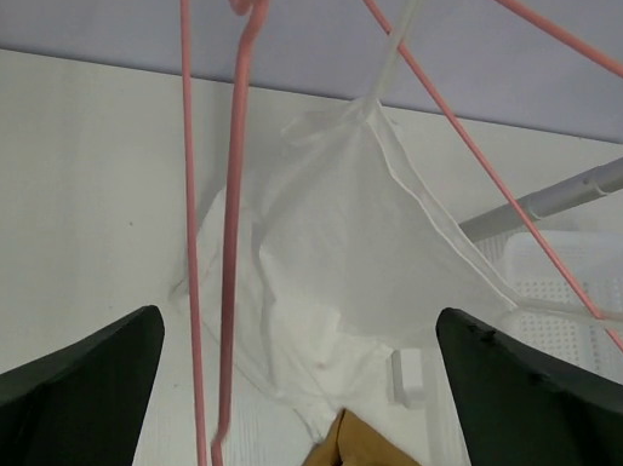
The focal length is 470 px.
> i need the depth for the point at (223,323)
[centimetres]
51.7 cm.
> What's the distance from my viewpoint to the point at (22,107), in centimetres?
50.0 cm.
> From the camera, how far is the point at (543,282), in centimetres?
70.3 cm.
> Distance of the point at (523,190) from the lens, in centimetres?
73.9 cm.
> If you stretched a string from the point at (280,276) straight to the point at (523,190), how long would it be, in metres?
0.432 m.
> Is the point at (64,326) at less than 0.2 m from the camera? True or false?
False.
